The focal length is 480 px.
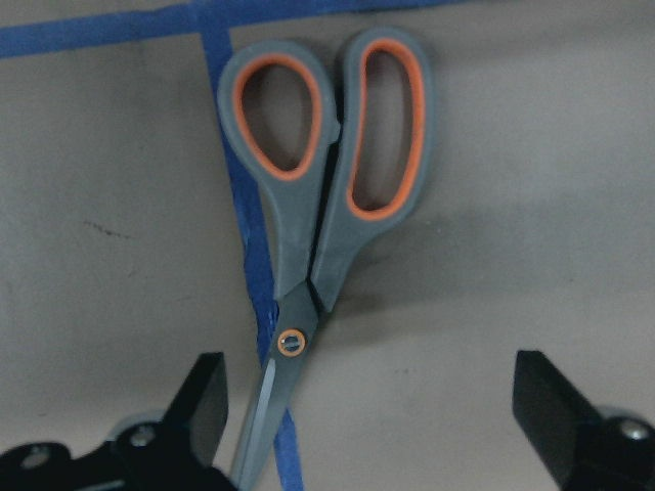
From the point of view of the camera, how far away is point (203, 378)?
12.5cm

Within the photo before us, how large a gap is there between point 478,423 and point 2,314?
20.1 cm

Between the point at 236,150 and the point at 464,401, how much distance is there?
0.469 ft

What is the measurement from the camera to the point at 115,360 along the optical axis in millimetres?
190

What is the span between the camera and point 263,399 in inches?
7.62

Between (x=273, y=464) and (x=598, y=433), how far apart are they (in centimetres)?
14.4

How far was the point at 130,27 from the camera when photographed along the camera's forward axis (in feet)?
0.557

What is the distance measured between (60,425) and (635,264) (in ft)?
0.817

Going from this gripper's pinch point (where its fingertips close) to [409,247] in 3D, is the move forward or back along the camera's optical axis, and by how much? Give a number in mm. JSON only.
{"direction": "forward", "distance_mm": 37}

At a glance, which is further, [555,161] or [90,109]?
[555,161]

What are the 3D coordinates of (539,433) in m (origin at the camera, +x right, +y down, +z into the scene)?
(0.054, 0.050, 0.126)

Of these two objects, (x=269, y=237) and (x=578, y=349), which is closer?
(x=269, y=237)

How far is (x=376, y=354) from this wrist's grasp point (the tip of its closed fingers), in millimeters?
44

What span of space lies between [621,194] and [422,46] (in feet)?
0.342

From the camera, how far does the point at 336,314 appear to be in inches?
7.78

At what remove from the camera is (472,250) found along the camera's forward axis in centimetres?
19.9

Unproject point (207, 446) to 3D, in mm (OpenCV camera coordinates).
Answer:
(-33, 52, 122)

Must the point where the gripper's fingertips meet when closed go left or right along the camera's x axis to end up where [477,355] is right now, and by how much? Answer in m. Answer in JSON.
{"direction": "right", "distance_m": 0.050}

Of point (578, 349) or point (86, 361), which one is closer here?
point (86, 361)

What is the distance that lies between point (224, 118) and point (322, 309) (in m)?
0.081

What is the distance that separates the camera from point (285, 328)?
187 millimetres

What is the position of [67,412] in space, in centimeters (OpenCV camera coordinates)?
(-10.8, 6.8, 19.1)

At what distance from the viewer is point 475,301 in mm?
203

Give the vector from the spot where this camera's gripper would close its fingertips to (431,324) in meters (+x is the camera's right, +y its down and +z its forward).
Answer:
(0.029, -0.005, 0.043)

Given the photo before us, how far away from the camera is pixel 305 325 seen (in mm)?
188
